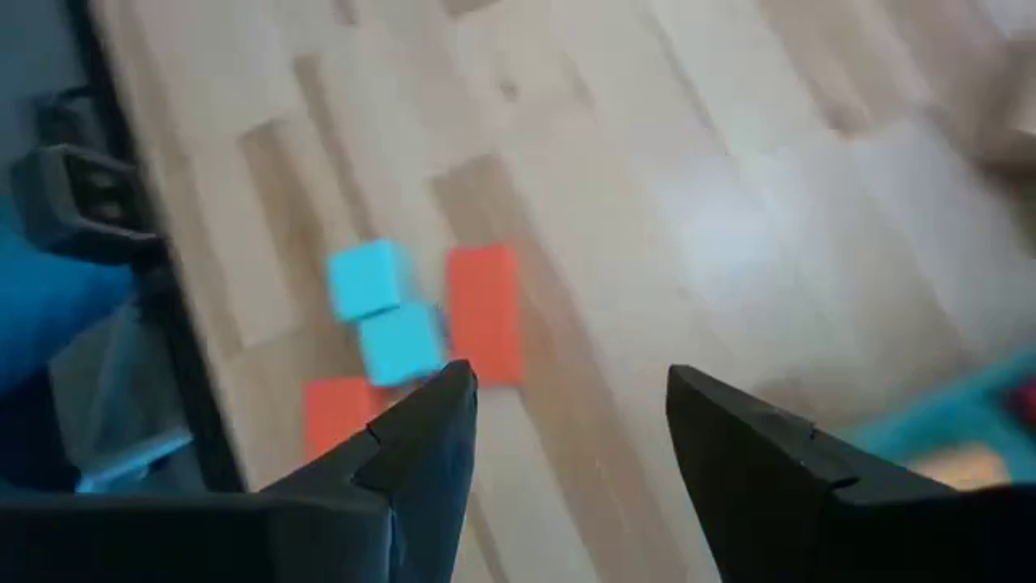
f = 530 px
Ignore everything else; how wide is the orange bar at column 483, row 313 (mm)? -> ~33 mm
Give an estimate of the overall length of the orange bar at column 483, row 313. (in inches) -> ~2.4 in
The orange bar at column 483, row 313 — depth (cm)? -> ~22.9 cm
